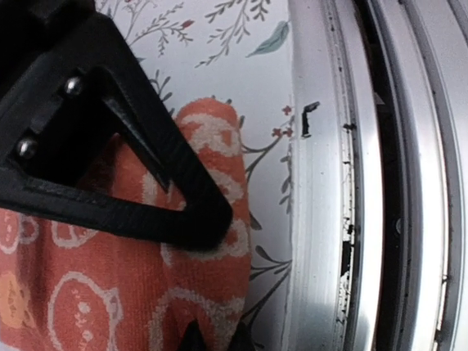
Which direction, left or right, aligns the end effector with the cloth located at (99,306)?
left
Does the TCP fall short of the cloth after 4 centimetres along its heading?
no
